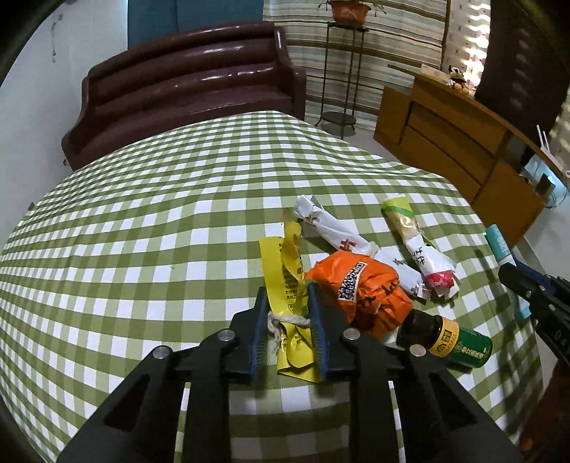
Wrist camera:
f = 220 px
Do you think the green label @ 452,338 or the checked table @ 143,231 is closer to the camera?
the green label

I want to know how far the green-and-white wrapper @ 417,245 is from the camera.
0.142 m

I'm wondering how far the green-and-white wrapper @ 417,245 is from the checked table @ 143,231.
0.228 m

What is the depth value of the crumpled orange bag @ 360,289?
0.102 m

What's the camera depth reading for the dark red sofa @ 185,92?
1.265 m

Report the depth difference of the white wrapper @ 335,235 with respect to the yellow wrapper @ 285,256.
0.035 m

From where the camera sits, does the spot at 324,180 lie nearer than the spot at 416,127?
yes

